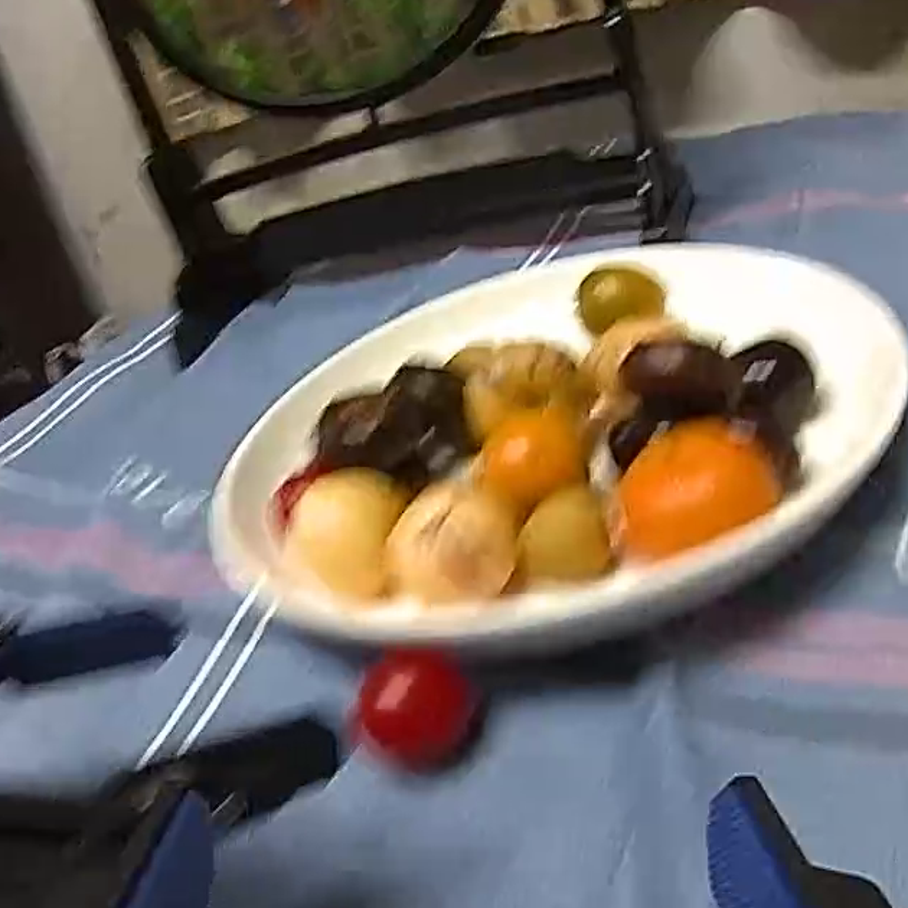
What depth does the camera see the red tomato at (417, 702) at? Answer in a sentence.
The depth of the red tomato at (417, 702) is 22.5 cm.
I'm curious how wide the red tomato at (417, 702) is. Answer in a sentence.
From the image, the width of the red tomato at (417, 702) is estimated at 3.1 cm.
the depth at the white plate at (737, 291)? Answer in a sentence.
The distance between the lens and the white plate at (737, 291) is 35.4 cm.
